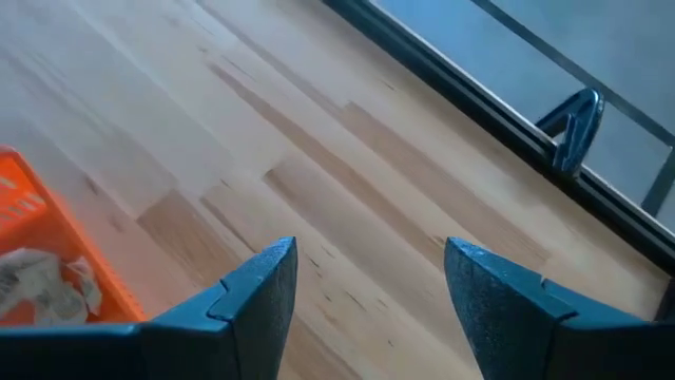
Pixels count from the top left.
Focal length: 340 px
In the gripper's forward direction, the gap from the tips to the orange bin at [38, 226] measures 12.8 cm.
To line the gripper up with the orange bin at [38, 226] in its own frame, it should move 23.3 cm to the left and 5.6 cm down.
